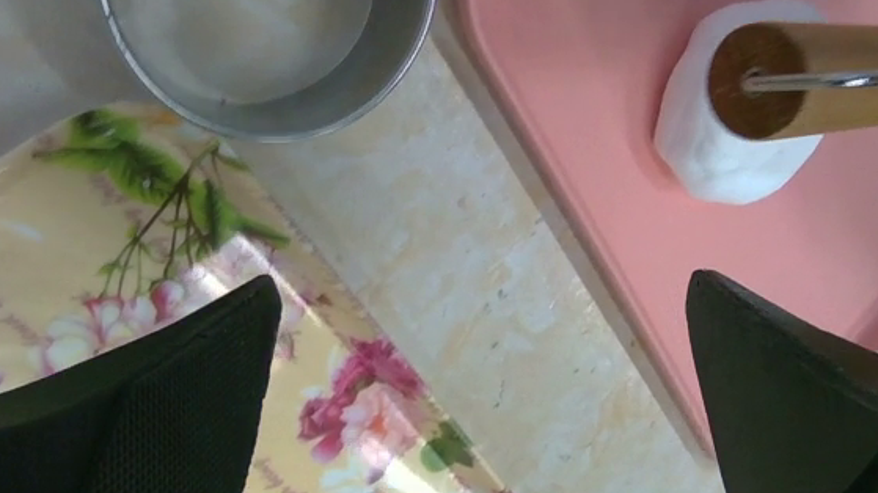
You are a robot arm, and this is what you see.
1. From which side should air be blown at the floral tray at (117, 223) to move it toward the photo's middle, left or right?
Left.
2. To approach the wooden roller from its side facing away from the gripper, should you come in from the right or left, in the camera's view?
Right.
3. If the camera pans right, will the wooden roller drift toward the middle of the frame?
Yes.
